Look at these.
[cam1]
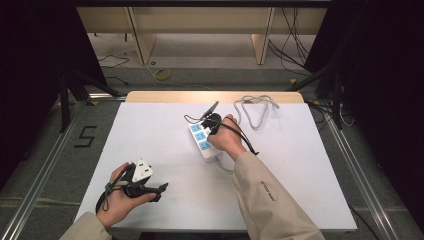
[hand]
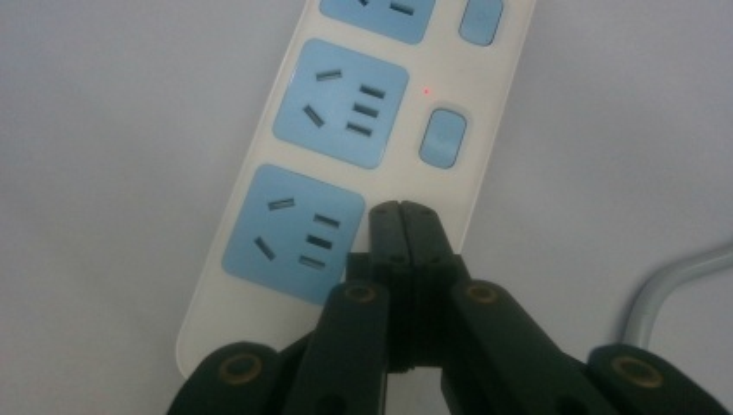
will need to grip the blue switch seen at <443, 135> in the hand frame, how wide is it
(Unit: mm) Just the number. 11
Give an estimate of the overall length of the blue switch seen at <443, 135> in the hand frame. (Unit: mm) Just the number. 18
